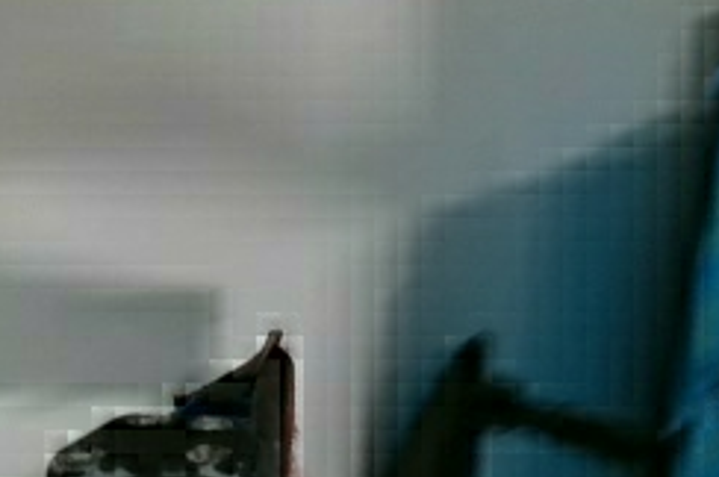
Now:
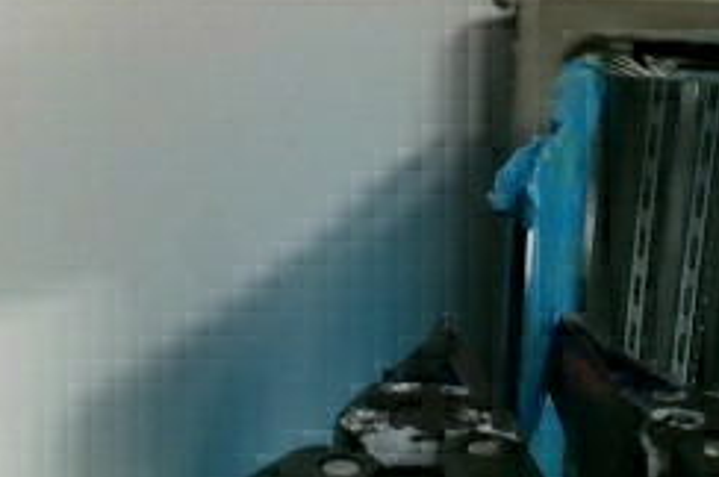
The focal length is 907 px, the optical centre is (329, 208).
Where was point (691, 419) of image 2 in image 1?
on the gripper
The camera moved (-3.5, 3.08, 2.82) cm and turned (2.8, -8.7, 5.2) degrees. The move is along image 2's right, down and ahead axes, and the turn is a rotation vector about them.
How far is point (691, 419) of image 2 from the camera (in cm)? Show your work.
In image 1: it moves with the camera, so can't triangulate
Depth ≈ 12.7 cm
